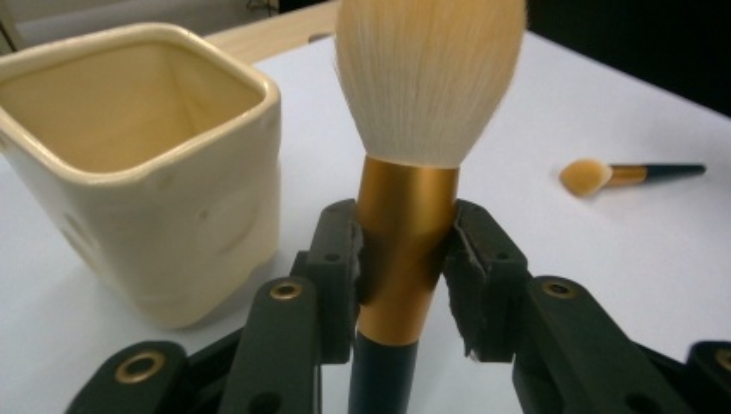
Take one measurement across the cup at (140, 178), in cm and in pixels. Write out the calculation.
Actual size ≈ 12.5 cm
Edge pixels: (140, 25), (140, 311)
Size in pixels = 311 − 25 = 286 px
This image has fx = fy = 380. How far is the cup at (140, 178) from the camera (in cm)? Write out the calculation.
Depth = focal length × actual size ÷ size in pixels = 380 × 12.5 ÷ 286 = 16.6 cm
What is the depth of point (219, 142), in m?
0.13
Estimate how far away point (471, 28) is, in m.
0.06
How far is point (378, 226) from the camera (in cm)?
8.3
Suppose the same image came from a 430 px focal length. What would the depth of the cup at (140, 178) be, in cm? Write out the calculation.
Depth = focal length × actual size ÷ size in pixels = 430 × 12.5 ÷ 286 = 18.8 cm
